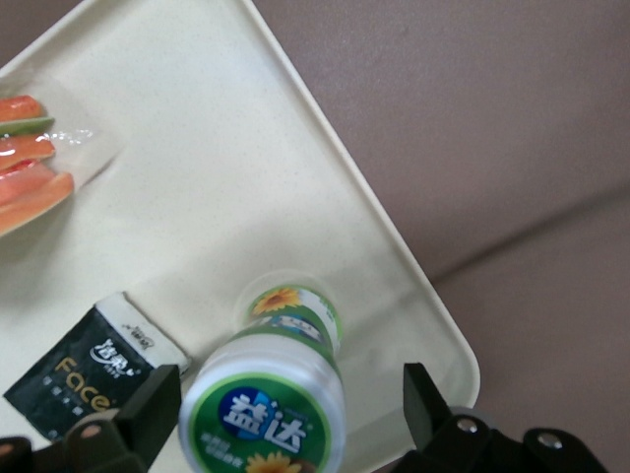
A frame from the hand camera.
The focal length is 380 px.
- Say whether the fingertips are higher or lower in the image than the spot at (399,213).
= lower
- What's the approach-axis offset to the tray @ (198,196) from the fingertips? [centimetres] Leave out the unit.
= 4.1
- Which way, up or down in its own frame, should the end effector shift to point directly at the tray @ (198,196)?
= up
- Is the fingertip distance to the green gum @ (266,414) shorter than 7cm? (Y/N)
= Y
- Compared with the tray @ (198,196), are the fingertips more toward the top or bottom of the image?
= bottom
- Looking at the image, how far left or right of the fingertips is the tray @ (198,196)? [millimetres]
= 50 left
